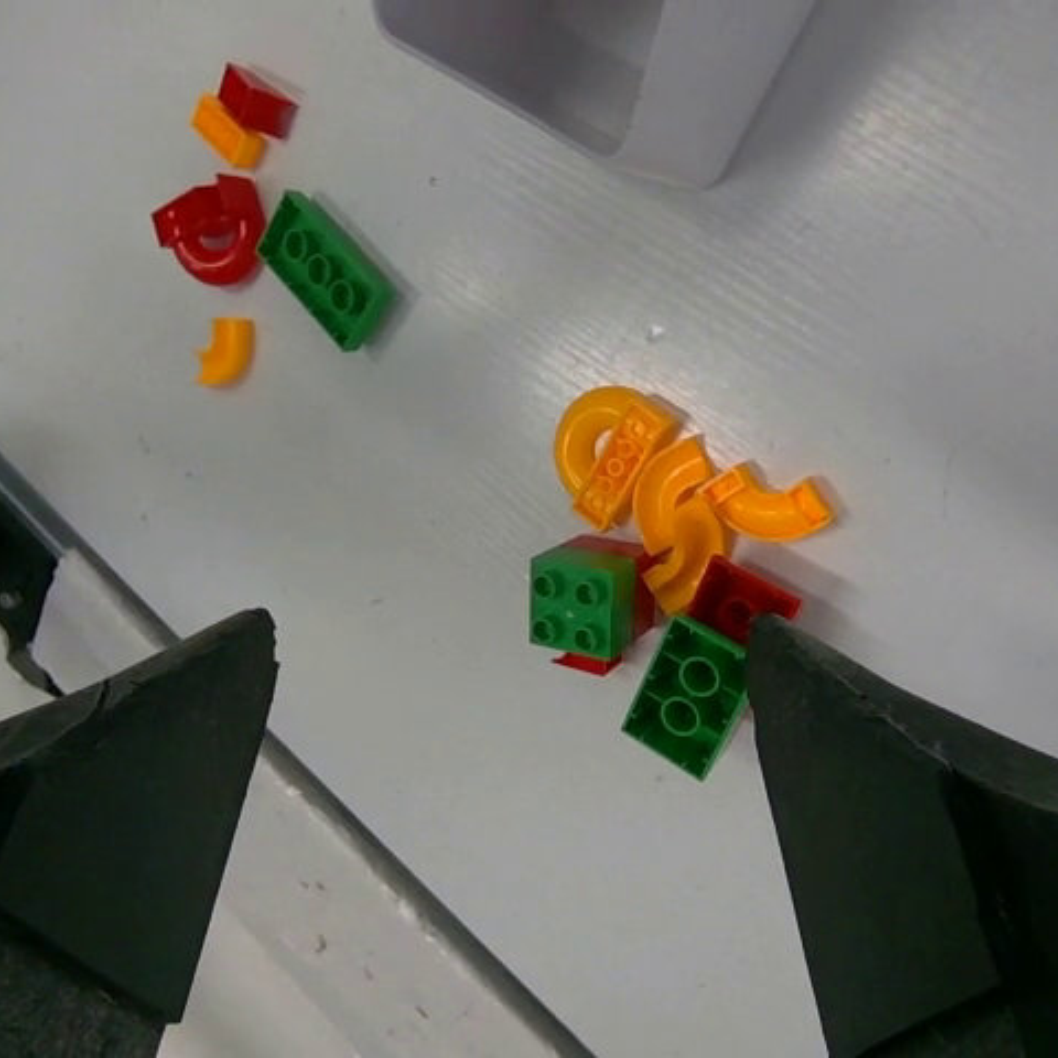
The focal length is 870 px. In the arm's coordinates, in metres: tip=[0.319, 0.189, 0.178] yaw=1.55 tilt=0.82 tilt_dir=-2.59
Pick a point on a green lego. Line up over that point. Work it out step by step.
Green lego: at (580, 589)
Where the gripper would land: (773, 491)
Gap right in the image ~ -0.053 m
Gap up in the image ~ -0.032 m
Image right, in the arm's axes = (cos(yaw), sin(yaw)) = (cos(1.55), sin(1.55)) = (0.021, 1.000)
Image up, in the arm's axes = (-sin(yaw), cos(yaw)) = (-1.000, 0.021)
Move = gap right * image right + gap up * image up = -0.053 * (0.021, 1.000) + (-0.032) * (-1.000, 0.021) = (0.031, -0.054) m
Target = tip + move = (0.319, 0.189) + (0.031, -0.054) = (0.350, 0.135) m
Length of the move = sqrt(0.031**2 + (-0.054)**2) = 0.062 m
Lined up before moving (within 0.02 m)? 0.062 >= 0.02, so no
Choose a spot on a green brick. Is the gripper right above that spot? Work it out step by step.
Green brick: at (688, 704)
Where the gripper would land: (773, 491)
Gap right in the image ~ -0.016 m
Gap up in the image ~ -0.065 m
Image right, in the arm's axes = (cos(yaw), sin(yaw)) = (cos(1.55), sin(1.55)) = (0.021, 1.000)
Image up, in the arm's axes = (-sin(yaw), cos(yaw)) = (-1.000, 0.021)
Move = gap right * image right + gap up * image up = -0.016 * (0.021, 1.000) + (-0.065) * (-1.000, 0.021) = (0.065, -0.017) m
Target = tip + move = (0.319, 0.189) + (0.065, -0.017) = (0.384, 0.172) m
Length of the move = sqrt(0.065**2 + (-0.017)**2) = 0.067 m
Lined up (within 0.02 m)? 0.067 >= 0.02, so no
